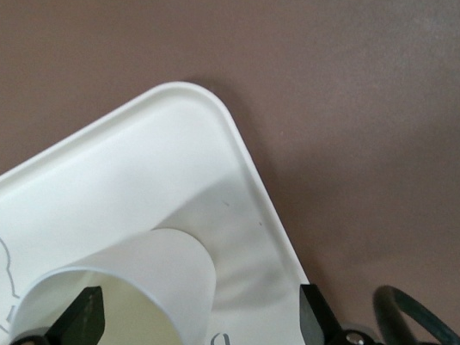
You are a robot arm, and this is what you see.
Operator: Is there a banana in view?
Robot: No, there isn't.
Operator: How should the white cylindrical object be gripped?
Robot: Gently, by its wall, without squeezing hard.
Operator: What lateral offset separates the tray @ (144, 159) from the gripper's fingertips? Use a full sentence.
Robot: To line the gripper up with the tray @ (144, 159), it needs to move 36mm to the left.
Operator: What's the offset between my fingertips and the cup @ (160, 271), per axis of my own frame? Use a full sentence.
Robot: The end effector reaches the cup @ (160, 271) with its fingertips after moving 17mm to the left, 17mm up and 17mm back.
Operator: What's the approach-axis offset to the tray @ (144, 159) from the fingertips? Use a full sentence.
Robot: The forward distance from the fingertips along the tool axis to the tray @ (144, 159) is 43mm.
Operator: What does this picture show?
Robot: A white cylindrical object, like a cup on its side, lies on a white tray with rounded corners on a brown surface, with black gripper parts at the bottom edge.
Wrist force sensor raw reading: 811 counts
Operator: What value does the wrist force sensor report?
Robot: The wrist force sensor reports 811 counts.
